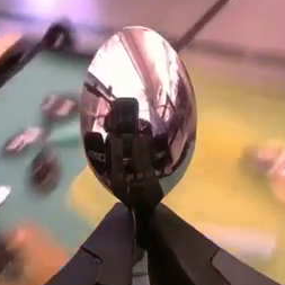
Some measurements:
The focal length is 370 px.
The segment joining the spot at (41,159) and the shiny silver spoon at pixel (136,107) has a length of 44.6 centimeters.
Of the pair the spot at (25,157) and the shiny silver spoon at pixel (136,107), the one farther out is the spot at (25,157).
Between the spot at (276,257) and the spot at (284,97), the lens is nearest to the spot at (276,257).
